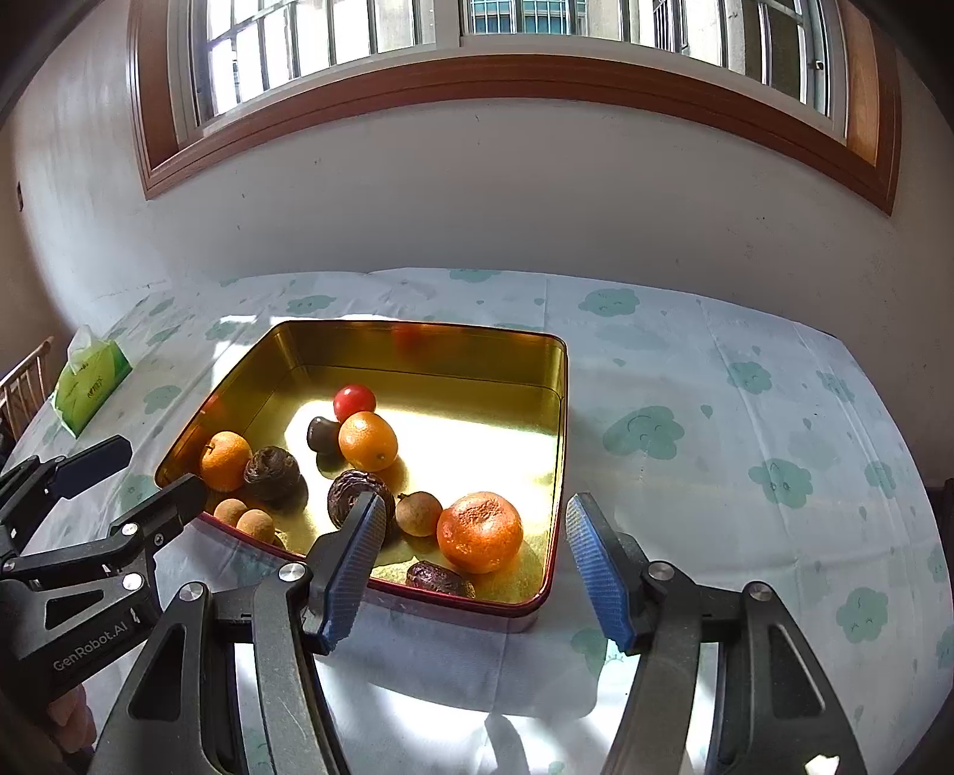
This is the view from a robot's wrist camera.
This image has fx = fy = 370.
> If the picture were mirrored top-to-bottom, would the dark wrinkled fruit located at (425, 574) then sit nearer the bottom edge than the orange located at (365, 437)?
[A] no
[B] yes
A
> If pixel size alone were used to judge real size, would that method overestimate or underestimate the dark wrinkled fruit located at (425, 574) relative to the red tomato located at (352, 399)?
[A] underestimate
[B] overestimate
B
